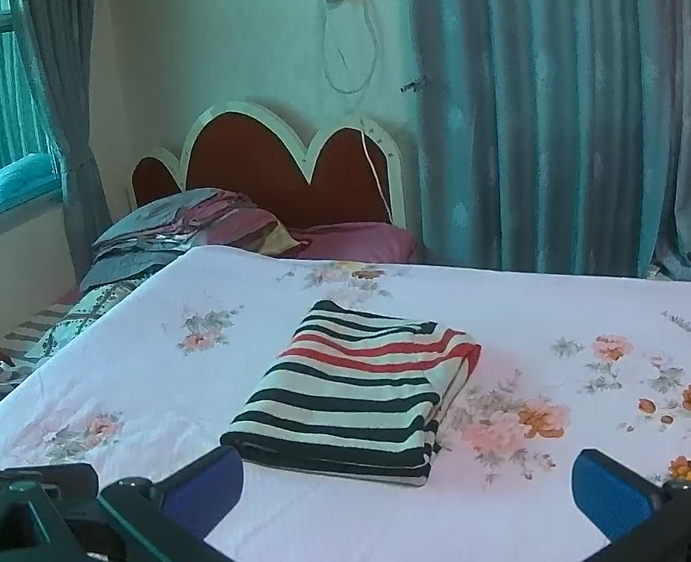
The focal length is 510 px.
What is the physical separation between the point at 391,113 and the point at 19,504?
196.2 cm

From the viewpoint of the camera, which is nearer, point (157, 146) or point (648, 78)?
point (648, 78)

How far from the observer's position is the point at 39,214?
1.99 metres

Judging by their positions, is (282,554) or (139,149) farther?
(139,149)

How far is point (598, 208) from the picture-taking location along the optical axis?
165.3 cm

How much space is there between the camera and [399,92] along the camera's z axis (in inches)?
72.96

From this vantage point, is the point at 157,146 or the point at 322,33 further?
the point at 157,146

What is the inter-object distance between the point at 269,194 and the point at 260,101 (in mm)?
414

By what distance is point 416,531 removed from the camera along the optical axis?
405 mm

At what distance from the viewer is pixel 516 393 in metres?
0.56

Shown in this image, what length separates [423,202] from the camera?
192.9 cm

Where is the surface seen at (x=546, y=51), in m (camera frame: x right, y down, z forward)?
(0.662, -0.810, 1.526)

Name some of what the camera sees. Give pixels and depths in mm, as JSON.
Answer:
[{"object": "scalloped red headboard", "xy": [283, 168], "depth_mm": 2118}]

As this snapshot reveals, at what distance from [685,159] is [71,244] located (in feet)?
8.34

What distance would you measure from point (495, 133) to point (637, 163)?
1.745 ft

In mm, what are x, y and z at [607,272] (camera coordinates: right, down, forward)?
(974, -49, 1720)

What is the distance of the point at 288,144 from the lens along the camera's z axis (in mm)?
2076

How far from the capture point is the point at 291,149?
208.0cm
